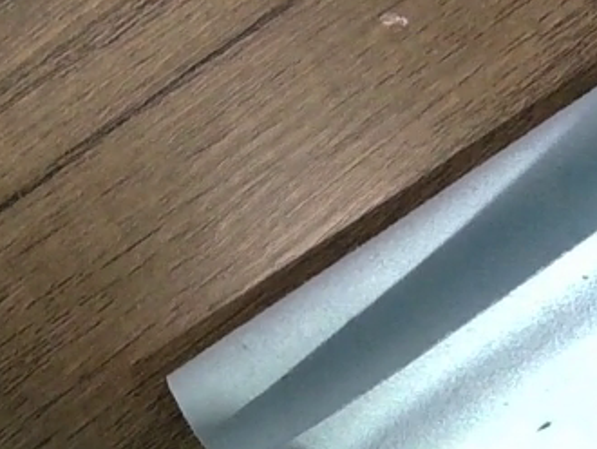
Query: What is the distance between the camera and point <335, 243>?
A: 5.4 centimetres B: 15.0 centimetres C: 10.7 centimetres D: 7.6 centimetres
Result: C
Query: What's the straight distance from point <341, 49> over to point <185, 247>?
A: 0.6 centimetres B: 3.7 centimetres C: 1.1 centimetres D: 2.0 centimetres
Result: B
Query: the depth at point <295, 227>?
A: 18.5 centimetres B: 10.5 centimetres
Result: B
